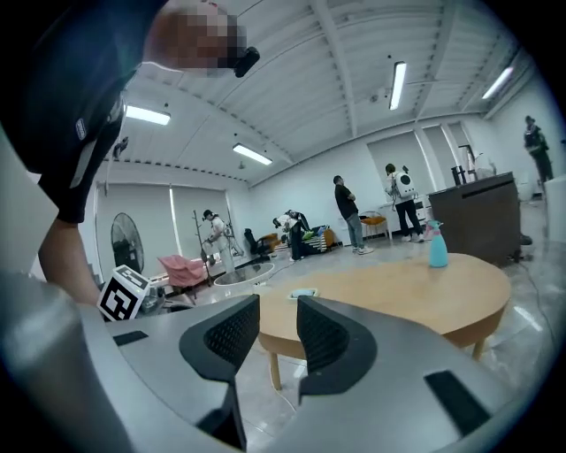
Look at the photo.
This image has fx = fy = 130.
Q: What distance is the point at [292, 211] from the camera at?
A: 296.9 cm
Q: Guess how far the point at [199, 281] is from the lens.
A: 215.5 cm
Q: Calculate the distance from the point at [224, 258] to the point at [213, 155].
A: 234.8 cm
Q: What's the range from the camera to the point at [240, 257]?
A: 379.4 cm
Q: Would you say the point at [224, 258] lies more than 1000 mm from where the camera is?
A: Yes
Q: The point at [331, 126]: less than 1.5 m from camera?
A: No
